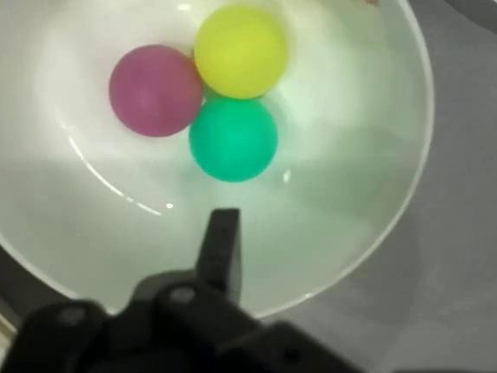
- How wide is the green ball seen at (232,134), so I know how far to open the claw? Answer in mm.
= 39
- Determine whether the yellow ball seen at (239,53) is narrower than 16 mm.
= No
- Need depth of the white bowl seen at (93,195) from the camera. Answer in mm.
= 304
